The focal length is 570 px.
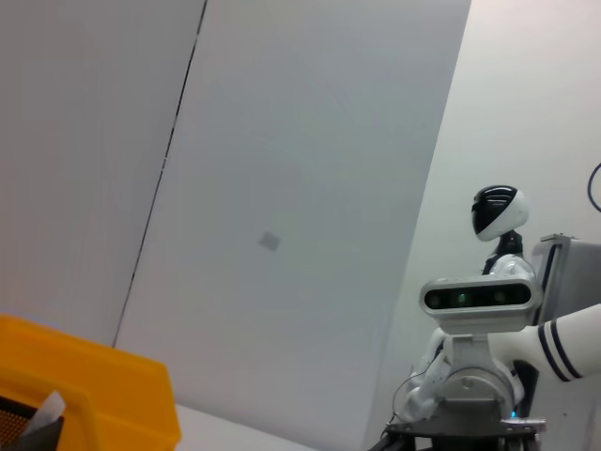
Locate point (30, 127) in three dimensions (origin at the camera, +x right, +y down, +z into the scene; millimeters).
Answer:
(-279, -107, 611)

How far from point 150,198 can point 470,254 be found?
6.364 feet

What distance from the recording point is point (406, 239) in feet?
2.770

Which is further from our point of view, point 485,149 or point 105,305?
point 485,149

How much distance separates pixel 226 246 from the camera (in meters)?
0.892

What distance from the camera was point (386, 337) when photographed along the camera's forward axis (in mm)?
840

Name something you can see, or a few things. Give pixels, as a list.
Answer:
- yellow bin (95, 389)

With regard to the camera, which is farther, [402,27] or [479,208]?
[479,208]

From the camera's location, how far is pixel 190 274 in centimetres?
89.9

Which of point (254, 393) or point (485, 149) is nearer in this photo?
point (254, 393)

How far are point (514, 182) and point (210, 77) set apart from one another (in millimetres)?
1968

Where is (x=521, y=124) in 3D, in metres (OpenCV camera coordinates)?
(1.005, -0.459, 2.553)

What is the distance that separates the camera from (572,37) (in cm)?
253.7

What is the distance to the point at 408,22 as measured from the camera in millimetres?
870

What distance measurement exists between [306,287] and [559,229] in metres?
1.998

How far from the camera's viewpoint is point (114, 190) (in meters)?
0.804

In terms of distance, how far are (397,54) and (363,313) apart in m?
0.392

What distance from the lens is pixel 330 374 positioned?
85.0 centimetres
